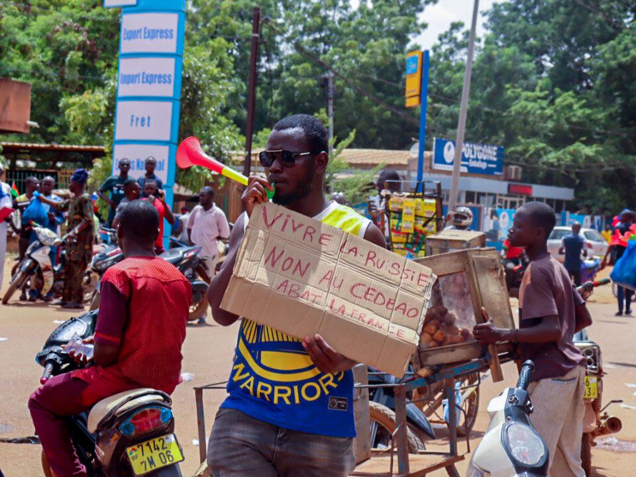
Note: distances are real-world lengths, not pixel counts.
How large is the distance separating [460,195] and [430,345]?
3475 cm

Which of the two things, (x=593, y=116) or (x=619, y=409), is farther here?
(x=593, y=116)

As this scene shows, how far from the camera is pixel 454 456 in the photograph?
15.8 ft

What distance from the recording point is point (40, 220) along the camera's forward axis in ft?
42.1

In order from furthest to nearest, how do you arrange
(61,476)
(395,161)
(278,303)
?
(395,161), (61,476), (278,303)

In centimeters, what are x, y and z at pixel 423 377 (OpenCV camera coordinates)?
(56, 74, 462)

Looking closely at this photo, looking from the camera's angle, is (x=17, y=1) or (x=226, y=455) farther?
(x=17, y=1)

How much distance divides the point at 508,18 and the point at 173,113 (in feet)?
153

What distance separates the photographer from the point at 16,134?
1187 inches

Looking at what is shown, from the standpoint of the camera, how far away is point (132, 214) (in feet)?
13.9

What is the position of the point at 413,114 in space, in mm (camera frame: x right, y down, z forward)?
(5234, -6803, 47985)

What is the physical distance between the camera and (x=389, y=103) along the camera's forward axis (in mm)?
47418

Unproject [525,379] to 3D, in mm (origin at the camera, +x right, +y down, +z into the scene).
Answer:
(712, 485, 2990)

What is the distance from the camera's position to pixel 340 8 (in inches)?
1970

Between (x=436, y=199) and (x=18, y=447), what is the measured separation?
7.58 meters

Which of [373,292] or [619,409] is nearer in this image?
[373,292]

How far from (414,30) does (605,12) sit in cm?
1033

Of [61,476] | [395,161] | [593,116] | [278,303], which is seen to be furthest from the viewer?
[593,116]

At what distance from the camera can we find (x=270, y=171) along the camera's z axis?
278cm

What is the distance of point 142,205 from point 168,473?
131 cm

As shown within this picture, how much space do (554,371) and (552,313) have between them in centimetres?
36

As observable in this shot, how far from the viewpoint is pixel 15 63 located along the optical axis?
2874 centimetres

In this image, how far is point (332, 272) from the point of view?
268 centimetres
